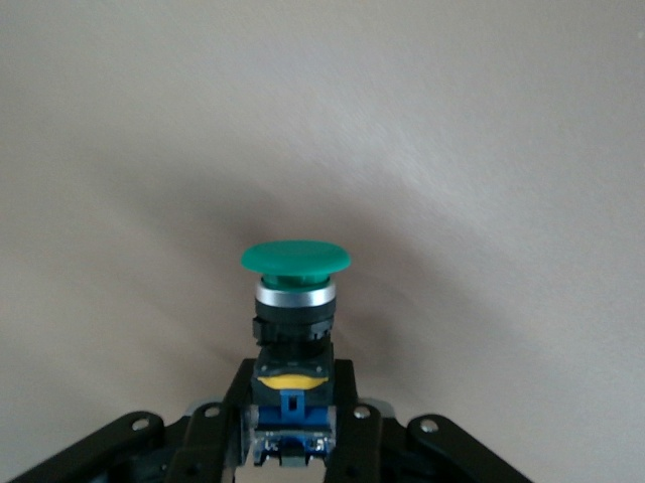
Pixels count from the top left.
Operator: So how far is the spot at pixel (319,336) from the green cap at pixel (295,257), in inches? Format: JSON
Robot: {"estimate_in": 1.2}
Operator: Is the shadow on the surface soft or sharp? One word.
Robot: Soft
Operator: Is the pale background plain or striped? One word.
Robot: Plain
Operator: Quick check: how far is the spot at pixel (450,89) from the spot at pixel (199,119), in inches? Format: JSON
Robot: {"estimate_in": 4.3}
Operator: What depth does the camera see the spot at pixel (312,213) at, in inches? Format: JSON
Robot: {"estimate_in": 6.9}
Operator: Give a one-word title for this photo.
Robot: Button
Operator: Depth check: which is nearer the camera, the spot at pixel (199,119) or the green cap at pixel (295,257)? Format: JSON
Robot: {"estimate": "green cap at pixel (295,257)"}
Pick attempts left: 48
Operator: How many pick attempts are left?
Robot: There are 48 pick attempts left.
